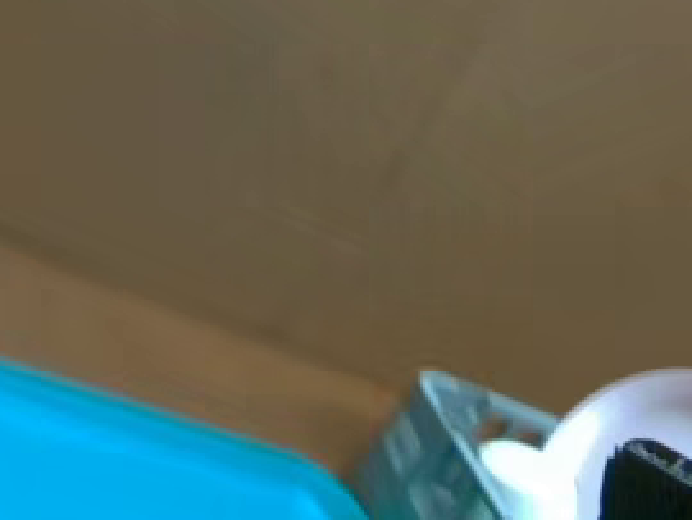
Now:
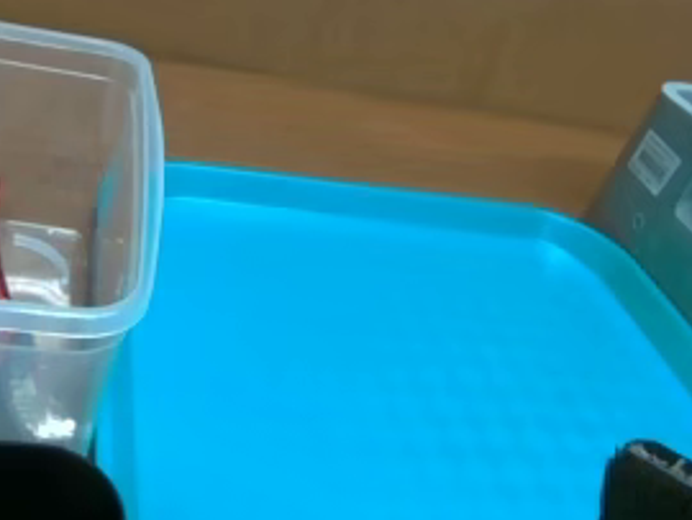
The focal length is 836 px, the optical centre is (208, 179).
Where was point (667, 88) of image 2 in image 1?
[424, 377]
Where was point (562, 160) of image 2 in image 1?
[338, 411]
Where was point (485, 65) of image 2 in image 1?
[292, 310]
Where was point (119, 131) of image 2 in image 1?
out of view
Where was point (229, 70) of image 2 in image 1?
[65, 265]
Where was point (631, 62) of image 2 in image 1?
[413, 334]
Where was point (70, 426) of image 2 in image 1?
out of view
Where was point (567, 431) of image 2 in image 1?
out of view
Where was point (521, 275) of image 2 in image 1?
out of view
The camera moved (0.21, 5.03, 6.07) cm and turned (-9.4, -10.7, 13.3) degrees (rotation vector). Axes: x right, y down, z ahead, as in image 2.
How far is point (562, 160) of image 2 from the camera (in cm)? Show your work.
In image 1: (338, 411)
Lens distortion: small
Without the rotation = (338, 411) rotated by (9.4, 10.7, -13.3) degrees = (534, 223)
Disparity in y = 223 - 160 = 63 px
Pixels from centre = 223 - 179 = 44 px
Depth = (focal length · move down - pixels from centre · move ahead) / disparity = (836 · 5.03 - 44 · 6.07) / 63 = (4205.08 - 267.08) / 63 = 3938 / 63 = 62.5 cm
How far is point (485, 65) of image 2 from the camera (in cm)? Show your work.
In image 1: (292, 310)
Lens distortion: small
Without the rotation = (292, 310) rotated by (9.4, 10.7, -13.3) degrees = (465, 133)
Disparity in y = 133 - 65 = 68 px
Pixels from centre = 133 - 179 = -46 px
Depth = (focal length · move down - pixels from centre · move ahead) / disparity = (836 · 5.03 - (-46) · 6.07) / 68 = (4205.08 - (-279.22)) / 68 = 4484.3 / 68 = 65.9 cm
